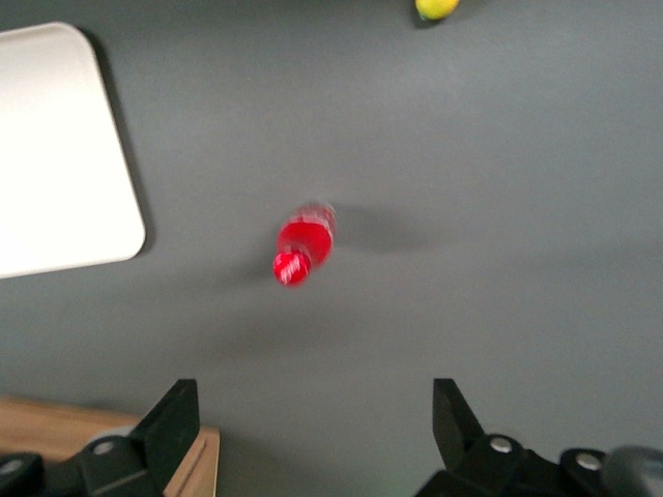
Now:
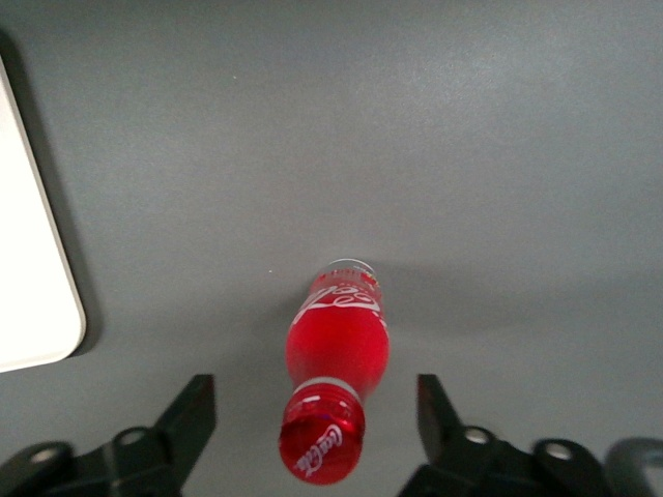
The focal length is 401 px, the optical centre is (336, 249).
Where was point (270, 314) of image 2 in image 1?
[266, 234]
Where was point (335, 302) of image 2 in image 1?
[303, 220]
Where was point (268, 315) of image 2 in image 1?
[265, 235]
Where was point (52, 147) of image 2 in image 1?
[126, 117]
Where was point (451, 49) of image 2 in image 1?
[388, 68]
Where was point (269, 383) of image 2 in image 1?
[264, 279]
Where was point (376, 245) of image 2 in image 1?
[336, 193]
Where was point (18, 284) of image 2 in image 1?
[101, 207]
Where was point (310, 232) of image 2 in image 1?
[294, 182]
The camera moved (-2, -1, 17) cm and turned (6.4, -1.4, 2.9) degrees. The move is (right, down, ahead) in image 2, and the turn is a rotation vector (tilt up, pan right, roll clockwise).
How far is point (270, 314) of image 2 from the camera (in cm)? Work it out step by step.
Match in image 1: (266, 234)
Lens distortion: small
With the camera's turn undone = (266, 234) rotated by (-6.4, 1.4, -2.9) degrees = (276, 282)
Disparity in y = 282 - 314 = -32 px
Pixels from centre = 282 - 249 = 33 px
Depth = (focal length · move down - pixels from centre · move ahead) / disparity = (401 · (-1) - 33 · 17) / (-32) = (-401 - 561) / (-32) = -962 / (-32) = 30.1 cm
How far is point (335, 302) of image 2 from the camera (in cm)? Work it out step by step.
Match in image 1: (303, 220)
Lens distortion: small
With the camera's turn undone = (303, 220) rotated by (-6.4, 1.4, -2.9) degrees = (313, 266)
Disparity in y = 266 - 302 = -36 px
Pixels from centre = 266 - 249 = 17 px
Depth = (focal length · move down - pixels from centre · move ahead) / disparity = (401 · (-1) - 17 · 17) / (-36) = (-401 - 289) / (-36) = -690 / (-36) = 19.2 cm
